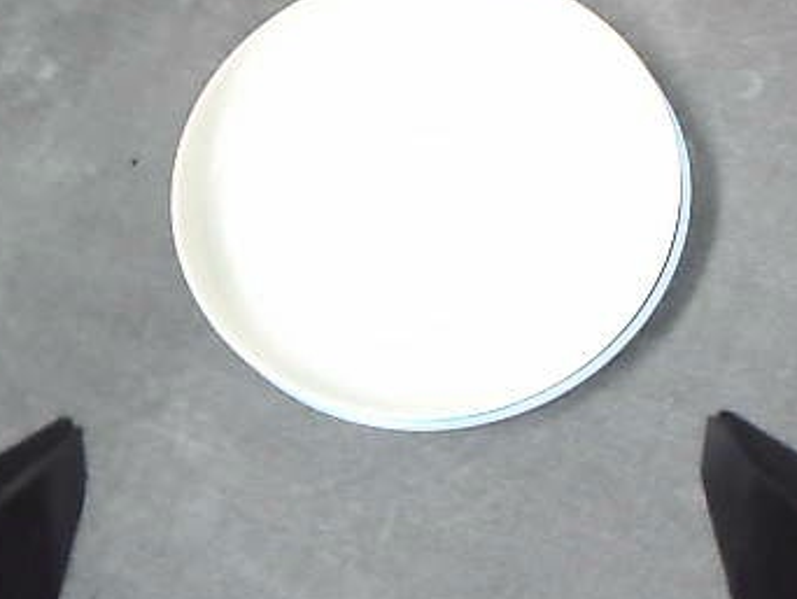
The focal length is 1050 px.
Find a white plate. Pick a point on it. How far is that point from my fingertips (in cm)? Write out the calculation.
Where the fingertips would meet: pixel (402, 449), depth ≈ 12.3 cm
White plate: pixel (434, 171), depth ≈ 45.0 cm
Forward = object depth - fingertip depth = 45.0 - 12.3 = 32.7 cm
Right of the fingertips ≈ 1.6 cm
Down from the fingertips ≈ -4.1 cm
Total distance = sqrt(forward^2 + right^2 + down^2) = sqrt(32.7^2 + 1.6^2 + (-4.1)^2) = 33.0 cm
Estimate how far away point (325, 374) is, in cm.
40.9
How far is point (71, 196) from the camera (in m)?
0.48
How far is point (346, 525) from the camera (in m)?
0.39
